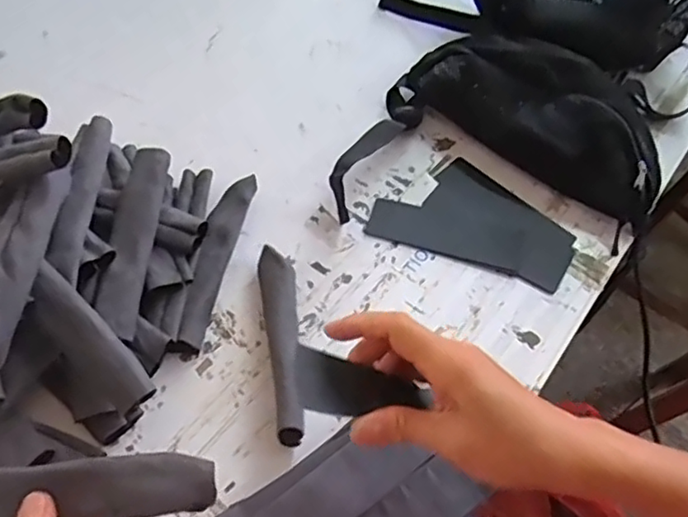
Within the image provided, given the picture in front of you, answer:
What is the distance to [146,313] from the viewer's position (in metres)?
0.531

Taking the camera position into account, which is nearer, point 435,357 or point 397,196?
point 435,357

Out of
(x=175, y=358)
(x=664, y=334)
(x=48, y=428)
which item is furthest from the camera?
(x=664, y=334)

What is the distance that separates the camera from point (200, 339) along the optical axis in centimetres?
53.5

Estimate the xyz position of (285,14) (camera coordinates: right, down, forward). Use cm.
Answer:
(-7.4, -31.0, 80.6)

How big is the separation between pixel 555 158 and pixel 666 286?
104.7 centimetres

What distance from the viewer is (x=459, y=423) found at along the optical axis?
34.1cm

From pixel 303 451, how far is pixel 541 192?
1.185ft

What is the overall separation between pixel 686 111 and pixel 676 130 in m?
0.030

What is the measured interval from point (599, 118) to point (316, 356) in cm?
40.5

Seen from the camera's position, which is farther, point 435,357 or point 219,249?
point 219,249

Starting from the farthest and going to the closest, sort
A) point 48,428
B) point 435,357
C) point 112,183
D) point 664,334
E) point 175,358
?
point 664,334 > point 112,183 > point 175,358 > point 48,428 > point 435,357

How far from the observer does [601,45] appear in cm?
77.8

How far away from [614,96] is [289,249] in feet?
1.172

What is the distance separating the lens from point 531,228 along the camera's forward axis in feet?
2.083

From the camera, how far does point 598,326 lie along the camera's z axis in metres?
1.411

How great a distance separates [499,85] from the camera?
656 millimetres

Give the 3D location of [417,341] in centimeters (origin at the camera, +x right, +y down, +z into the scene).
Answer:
(4.1, 4.6, 35.5)

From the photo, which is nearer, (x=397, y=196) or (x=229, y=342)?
(x=229, y=342)

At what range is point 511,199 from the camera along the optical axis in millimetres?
656

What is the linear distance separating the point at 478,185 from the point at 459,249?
9.0 cm

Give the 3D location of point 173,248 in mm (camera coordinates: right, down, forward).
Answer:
(-149, -9, 555)

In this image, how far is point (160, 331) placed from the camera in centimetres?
51.8
